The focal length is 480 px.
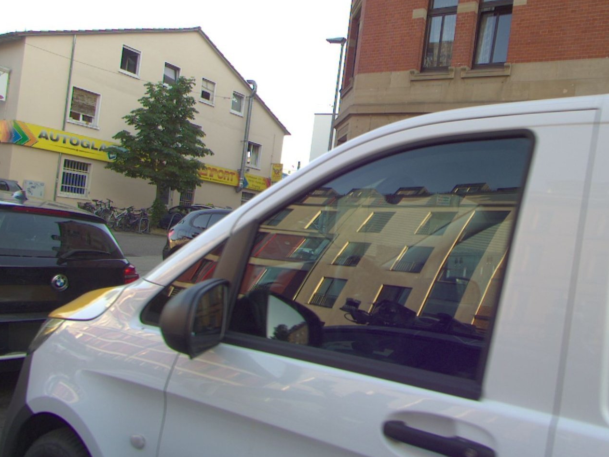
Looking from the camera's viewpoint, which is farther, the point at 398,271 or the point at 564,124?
the point at 398,271

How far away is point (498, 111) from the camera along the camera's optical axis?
114 centimetres

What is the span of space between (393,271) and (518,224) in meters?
1.80

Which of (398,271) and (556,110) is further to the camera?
(398,271)

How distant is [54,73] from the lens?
81.1 ft

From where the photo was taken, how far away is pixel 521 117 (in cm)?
120

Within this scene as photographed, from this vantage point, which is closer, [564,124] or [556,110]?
[556,110]

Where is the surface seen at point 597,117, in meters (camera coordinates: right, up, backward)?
(0.73, 0.27, -1.09)

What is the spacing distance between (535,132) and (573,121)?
83 mm

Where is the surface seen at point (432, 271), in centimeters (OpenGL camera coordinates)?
(77, -25, -273)

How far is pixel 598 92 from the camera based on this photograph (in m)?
0.95

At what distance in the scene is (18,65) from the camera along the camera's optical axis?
941 inches

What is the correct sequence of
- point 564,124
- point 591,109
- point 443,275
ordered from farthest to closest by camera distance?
1. point 443,275
2. point 564,124
3. point 591,109

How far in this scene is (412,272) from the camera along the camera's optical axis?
2667 mm

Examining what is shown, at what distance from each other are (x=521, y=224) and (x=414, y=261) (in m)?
1.74

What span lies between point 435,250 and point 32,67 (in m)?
26.1

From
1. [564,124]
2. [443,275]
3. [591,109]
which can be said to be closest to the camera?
[591,109]

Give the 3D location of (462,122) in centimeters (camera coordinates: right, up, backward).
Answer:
(45, 29, -129)

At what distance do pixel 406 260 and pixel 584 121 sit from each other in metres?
1.82

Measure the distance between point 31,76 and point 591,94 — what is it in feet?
89.3

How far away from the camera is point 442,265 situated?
2552mm

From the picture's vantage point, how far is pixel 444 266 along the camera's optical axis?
266 cm

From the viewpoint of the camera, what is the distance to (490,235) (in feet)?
3.41
